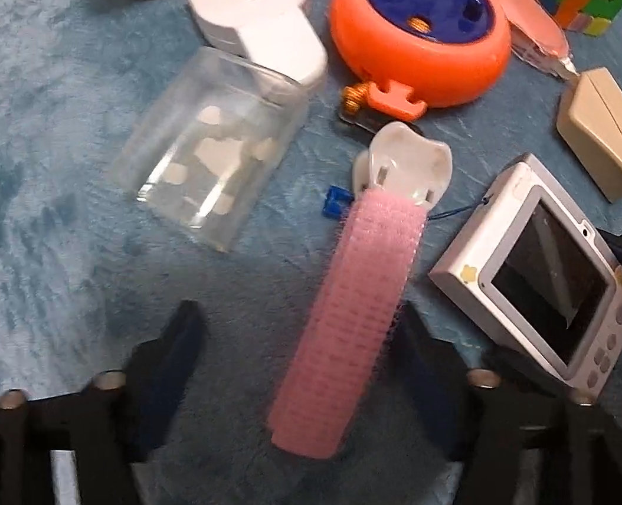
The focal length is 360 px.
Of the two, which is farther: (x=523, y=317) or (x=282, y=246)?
(x=282, y=246)

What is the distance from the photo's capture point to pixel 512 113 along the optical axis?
0.135 m

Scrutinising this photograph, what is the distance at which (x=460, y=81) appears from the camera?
110 mm

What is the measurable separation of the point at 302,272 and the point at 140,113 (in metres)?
0.096

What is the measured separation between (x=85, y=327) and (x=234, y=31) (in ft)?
0.437

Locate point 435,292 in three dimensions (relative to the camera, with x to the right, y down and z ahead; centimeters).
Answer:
(4.4, 1.5, 12.4)

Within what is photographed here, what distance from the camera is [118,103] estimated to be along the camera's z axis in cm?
13.6

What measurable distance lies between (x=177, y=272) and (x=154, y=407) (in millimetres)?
61

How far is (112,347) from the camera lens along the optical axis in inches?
4.70

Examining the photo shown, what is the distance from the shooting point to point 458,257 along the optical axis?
102 mm

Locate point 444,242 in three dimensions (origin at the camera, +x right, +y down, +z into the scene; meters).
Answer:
(0.049, -0.003, 0.127)

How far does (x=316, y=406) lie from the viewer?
9.8cm

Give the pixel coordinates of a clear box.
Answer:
(216, 156)

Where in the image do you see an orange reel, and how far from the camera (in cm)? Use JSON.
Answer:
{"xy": [415, 33], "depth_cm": 10.5}

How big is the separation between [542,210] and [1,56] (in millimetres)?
304

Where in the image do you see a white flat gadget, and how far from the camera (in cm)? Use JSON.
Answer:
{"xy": [257, 9], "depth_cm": 12.4}

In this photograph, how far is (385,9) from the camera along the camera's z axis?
10.7 centimetres

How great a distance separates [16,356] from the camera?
117mm

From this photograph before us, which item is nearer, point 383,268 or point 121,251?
point 383,268

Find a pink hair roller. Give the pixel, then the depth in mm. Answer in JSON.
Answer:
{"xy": [346, 322], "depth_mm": 101}

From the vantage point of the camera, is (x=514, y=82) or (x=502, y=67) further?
(x=514, y=82)
